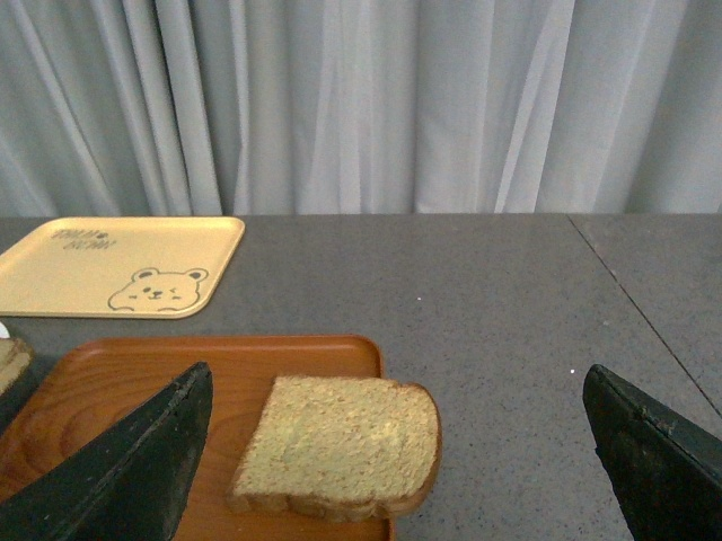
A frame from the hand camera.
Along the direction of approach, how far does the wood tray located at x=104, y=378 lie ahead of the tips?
Close to 9.4 inches.
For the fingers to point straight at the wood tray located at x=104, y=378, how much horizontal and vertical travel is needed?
9.8 inches left and 8.8 inches down, then it's aligned.
